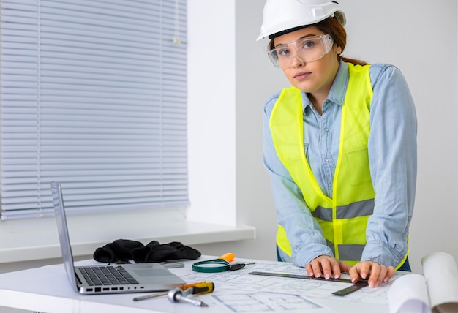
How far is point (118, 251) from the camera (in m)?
1.957
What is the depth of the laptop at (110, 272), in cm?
140.1
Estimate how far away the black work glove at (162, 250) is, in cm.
191.7
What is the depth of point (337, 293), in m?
1.487
